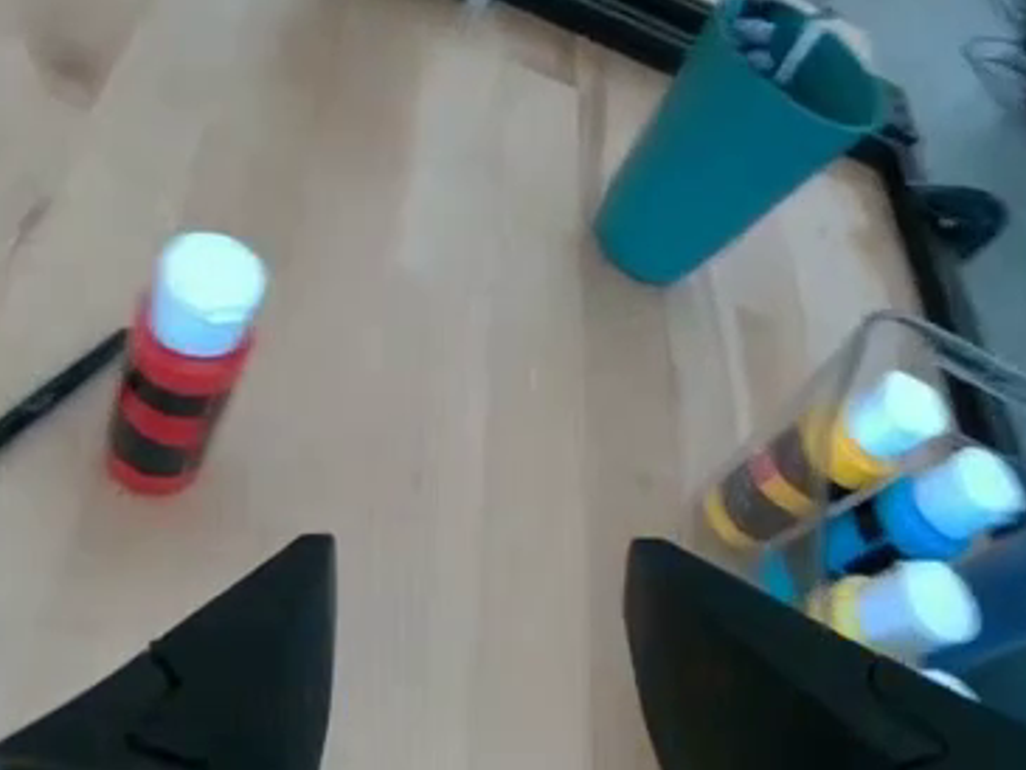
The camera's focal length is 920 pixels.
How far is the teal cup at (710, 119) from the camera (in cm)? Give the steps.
True size ≈ 7.2 cm
Opposite edges: (676, 73), (774, 204)
Size in the image = √((774 − 676)² + (204 − 73)²) = 164 px
Distance = focal length × true size ÷ size in the image = 920 × 7.2 ÷ 164 = 40.4 cm
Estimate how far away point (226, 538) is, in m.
0.309
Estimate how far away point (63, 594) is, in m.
0.279
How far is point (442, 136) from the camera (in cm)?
46.7
